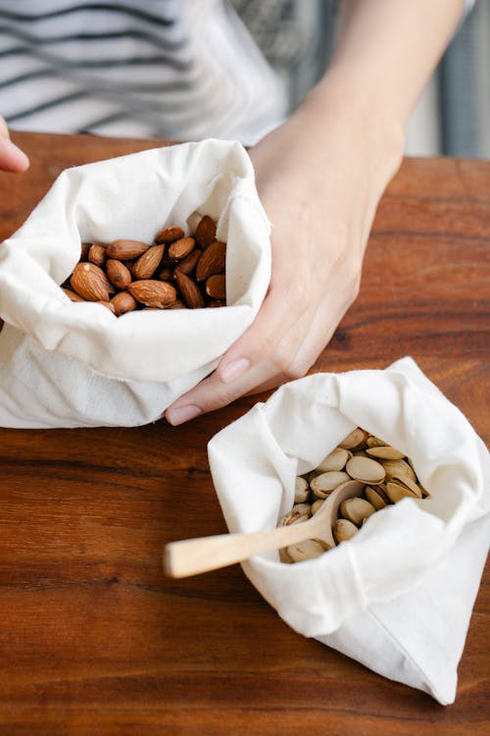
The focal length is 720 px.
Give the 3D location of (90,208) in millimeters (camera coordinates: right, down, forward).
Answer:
(-100, -103, 467)

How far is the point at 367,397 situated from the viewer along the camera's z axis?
454 millimetres

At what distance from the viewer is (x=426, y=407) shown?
0.45 m

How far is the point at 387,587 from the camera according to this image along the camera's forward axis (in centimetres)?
41

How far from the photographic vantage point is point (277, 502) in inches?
17.7

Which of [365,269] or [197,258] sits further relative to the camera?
[365,269]

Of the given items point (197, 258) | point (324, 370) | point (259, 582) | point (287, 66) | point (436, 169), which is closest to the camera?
point (259, 582)

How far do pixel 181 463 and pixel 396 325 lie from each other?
0.70 feet

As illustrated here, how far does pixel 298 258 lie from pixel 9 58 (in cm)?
42

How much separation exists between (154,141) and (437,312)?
30 centimetres

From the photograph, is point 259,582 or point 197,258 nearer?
point 259,582

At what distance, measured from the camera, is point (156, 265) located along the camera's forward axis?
479 mm

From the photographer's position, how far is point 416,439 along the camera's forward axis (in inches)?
17.4

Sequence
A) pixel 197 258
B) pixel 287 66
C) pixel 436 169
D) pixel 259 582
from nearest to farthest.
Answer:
pixel 259 582
pixel 197 258
pixel 436 169
pixel 287 66

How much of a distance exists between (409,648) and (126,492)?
209mm

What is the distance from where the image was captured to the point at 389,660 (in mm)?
422

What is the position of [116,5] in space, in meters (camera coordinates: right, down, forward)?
(-0.13, -0.35, 0.70)

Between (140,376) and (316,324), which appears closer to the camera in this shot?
(140,376)

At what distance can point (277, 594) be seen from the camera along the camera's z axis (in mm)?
403

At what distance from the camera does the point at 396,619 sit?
1.39 feet

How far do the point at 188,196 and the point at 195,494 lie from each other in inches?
8.0

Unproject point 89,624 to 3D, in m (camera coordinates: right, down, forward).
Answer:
(-0.10, 0.16, 0.45)

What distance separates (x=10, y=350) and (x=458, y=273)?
1.24ft
